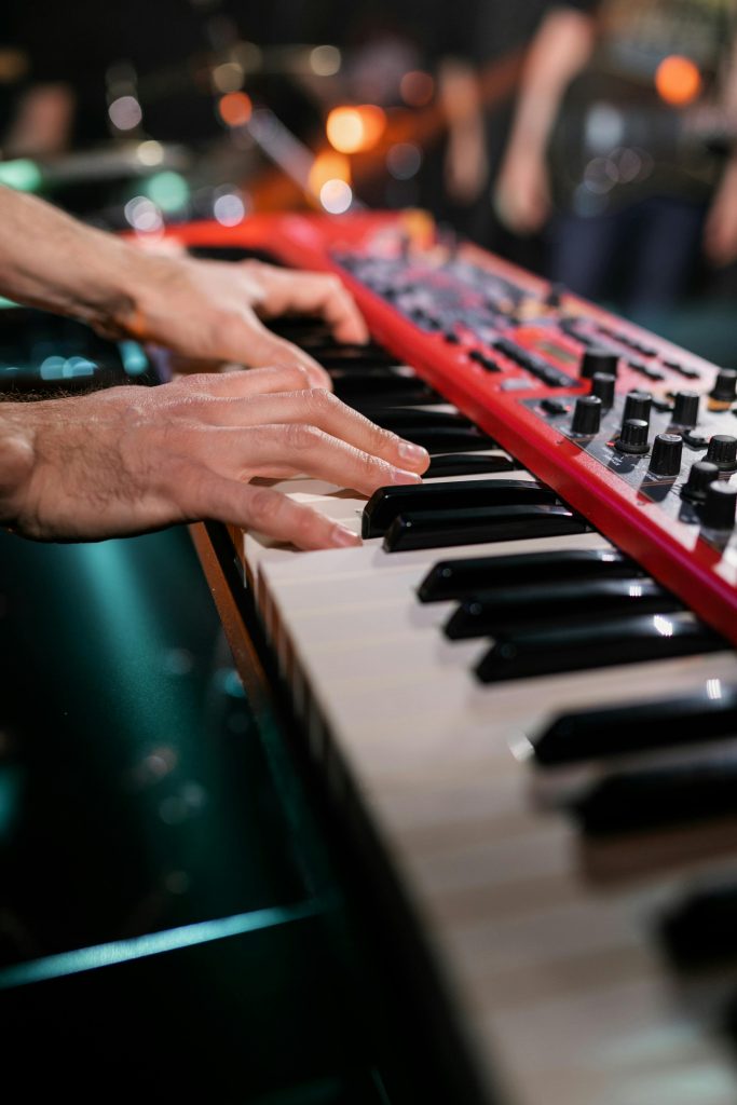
The depth at the black key at pixel (596, 645) is 0.468m.
Measured end to end, the black key at pixel (596, 645) is approximately 0.085m.
